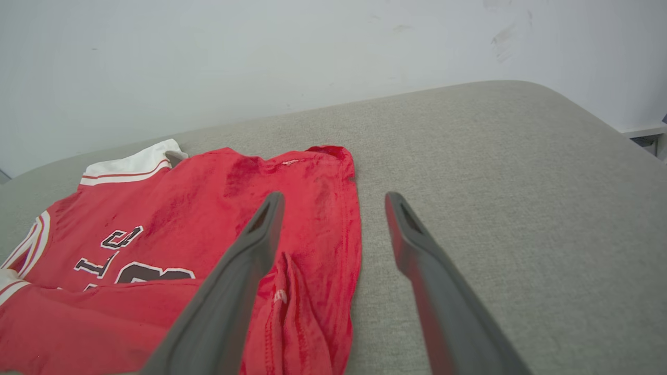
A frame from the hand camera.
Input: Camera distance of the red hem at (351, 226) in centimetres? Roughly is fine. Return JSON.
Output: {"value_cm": 23}
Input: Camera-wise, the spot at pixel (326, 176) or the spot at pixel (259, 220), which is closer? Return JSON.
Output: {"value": "spot at pixel (259, 220)"}
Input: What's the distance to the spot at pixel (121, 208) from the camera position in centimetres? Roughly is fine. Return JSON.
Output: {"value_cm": 30}
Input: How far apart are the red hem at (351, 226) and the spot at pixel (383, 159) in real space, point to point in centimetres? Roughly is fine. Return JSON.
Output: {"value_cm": 10}
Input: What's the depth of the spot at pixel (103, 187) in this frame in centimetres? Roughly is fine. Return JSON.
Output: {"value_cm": 33}
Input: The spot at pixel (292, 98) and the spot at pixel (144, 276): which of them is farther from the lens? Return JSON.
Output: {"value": "spot at pixel (292, 98)"}
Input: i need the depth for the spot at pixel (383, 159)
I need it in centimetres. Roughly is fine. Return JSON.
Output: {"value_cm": 29}
